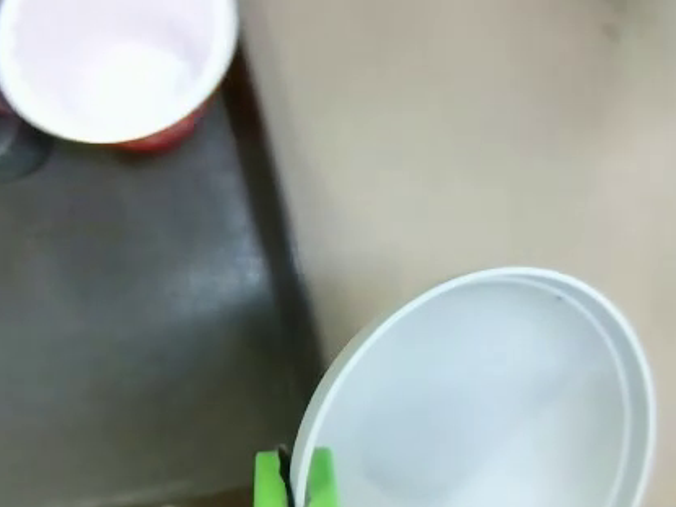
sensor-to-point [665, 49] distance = 0.389 metres
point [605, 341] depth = 0.155 metres
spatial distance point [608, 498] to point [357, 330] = 0.200 metres
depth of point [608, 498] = 0.160 metres
